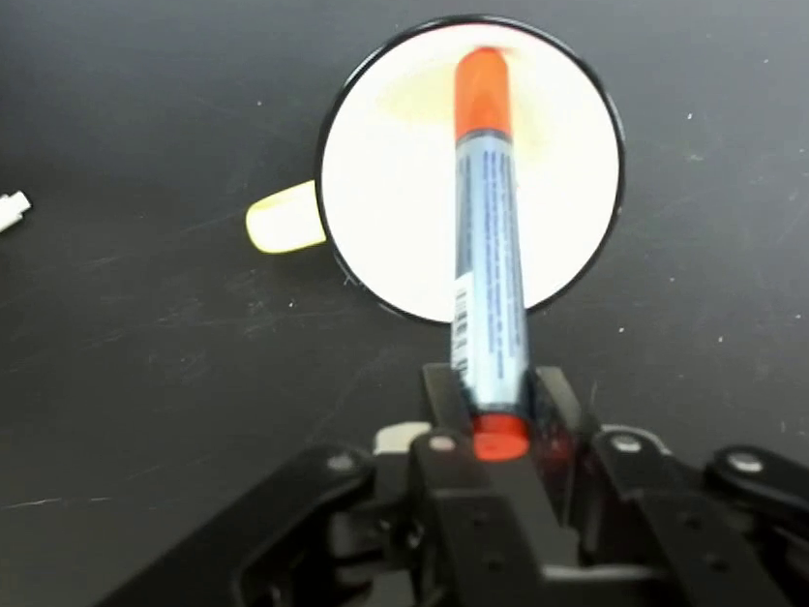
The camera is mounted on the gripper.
Give me the range from the camera to the marker.
A) 34.6 in B) 7.2 in C) 15.8 in

B)

I'm about to grab the marker. How wide is it?
A) 3.7 in B) 1.2 in C) 2.1 in D) 0.7 in

D)

